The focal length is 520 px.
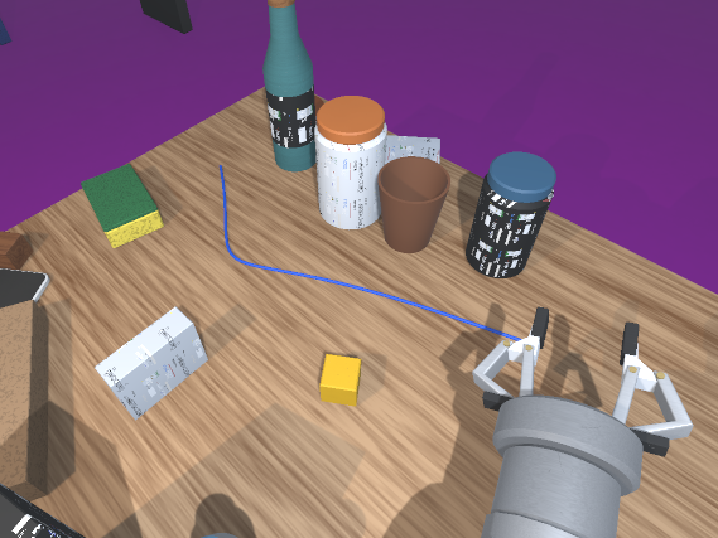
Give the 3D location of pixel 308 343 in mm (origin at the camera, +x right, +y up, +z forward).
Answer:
(-52, -75, 522)

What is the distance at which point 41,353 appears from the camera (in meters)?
0.487

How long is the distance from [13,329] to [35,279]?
3.77 inches

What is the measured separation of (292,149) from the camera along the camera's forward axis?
2.167ft

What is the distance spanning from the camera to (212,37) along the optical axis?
7.565 feet

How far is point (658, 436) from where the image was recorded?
330mm

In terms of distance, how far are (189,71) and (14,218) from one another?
0.966 metres

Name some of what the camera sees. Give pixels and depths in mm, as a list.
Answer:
- block (6, 250): 551 mm
- sponge (123, 206): 595 mm
- box (153, 362): 440 mm

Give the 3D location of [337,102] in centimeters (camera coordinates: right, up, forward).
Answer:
(-2.4, 17.9, 54.7)

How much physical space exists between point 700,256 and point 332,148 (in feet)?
4.422

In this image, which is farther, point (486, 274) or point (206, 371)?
point (486, 274)

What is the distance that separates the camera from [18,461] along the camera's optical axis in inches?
15.80

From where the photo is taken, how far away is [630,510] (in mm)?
435

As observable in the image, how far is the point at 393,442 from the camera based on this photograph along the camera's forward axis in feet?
1.515

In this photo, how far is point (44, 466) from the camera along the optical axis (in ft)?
1.414

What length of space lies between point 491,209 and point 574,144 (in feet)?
4.804

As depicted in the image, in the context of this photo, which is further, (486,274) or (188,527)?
(486,274)
